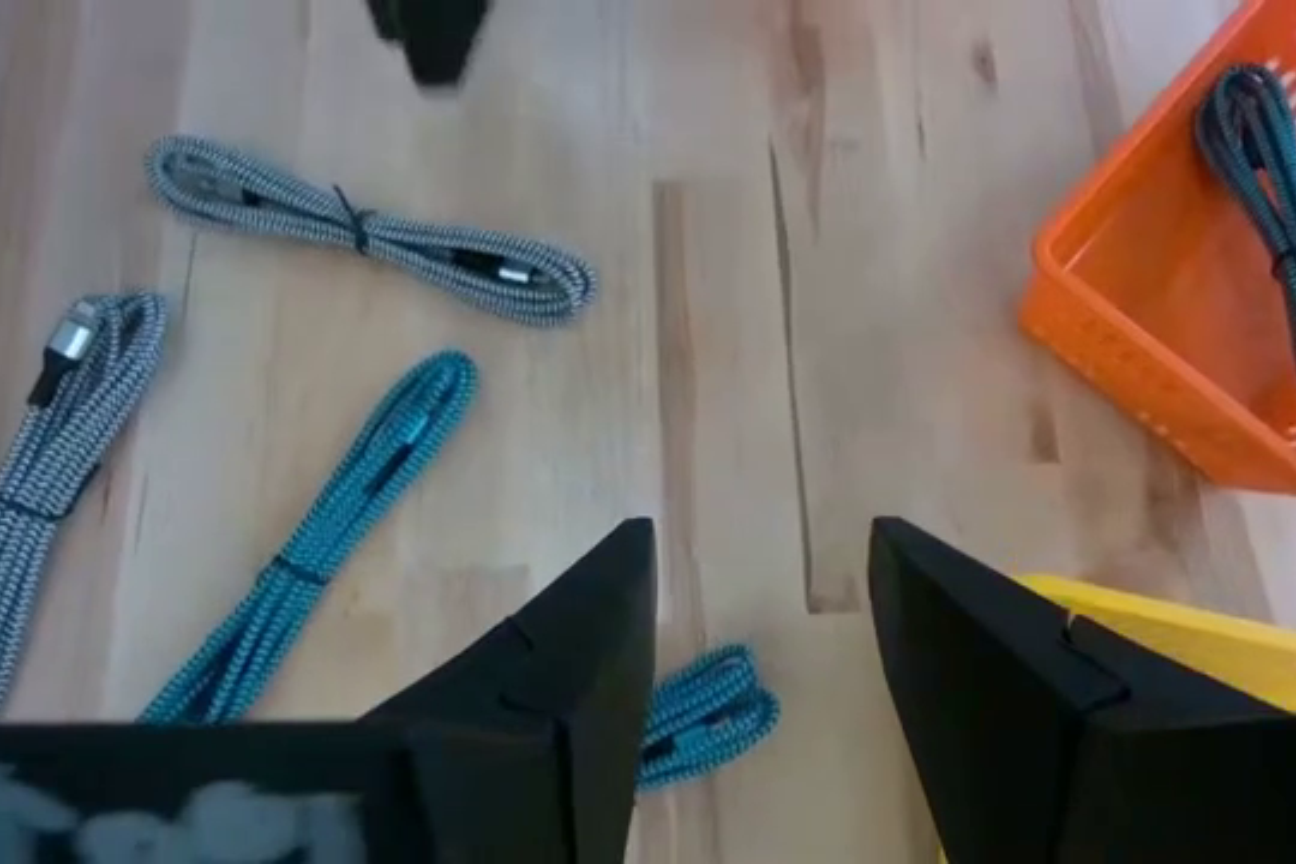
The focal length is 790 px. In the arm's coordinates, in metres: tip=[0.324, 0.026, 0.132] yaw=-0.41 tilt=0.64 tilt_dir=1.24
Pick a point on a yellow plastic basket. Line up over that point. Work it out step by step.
Yellow plastic basket: at (1242, 661)
Spot straight below the gripper: (766, 612)
Gap right in the picture ≈ 0.117 m
Gap up in the picture ≈ -0.013 m
Picture right, in the arm's axes = (cos(yaw), sin(yaw)) = (cos(-0.41), sin(-0.41)) = (0.917, -0.399)
Picture up, in the arm's axes = (-sin(yaw), cos(yaw)) = (0.399, 0.917)
Move = gap right * picture right + gap up * picture up = 0.117 * (0.917, -0.399) + (-0.013) * (0.399, 0.917) = (0.102, -0.059) m
Goal = tip + move = (0.324, 0.026) + (0.102, -0.059) = (0.426, -0.033) m
Distance to move = sqrt(0.102^2 + (-0.059)^2) = 0.118 m
Lined up before moving (within 0.02 m)? 0.118 >= 0.02, so no
